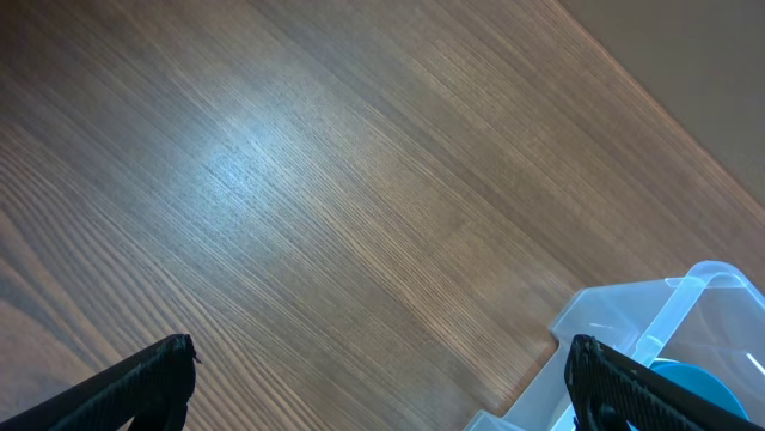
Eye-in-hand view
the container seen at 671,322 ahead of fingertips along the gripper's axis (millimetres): 128
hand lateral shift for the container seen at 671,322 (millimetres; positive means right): 192
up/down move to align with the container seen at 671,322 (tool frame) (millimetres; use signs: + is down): 104
